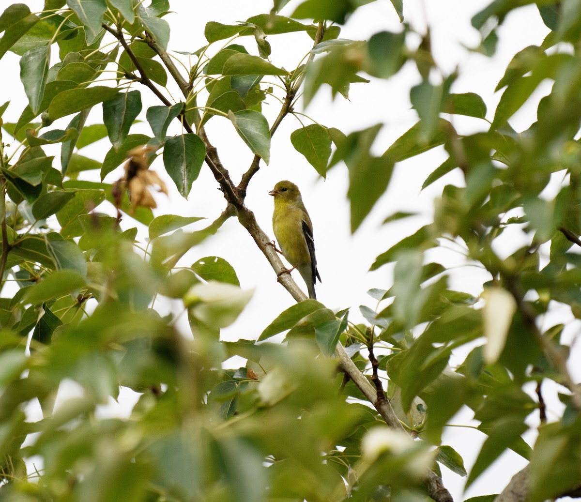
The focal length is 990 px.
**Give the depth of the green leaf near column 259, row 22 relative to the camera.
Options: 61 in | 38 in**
38 in

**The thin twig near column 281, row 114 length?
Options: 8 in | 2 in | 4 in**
8 in

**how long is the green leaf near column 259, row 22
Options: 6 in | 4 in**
4 in

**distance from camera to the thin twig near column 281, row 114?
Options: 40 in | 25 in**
40 in

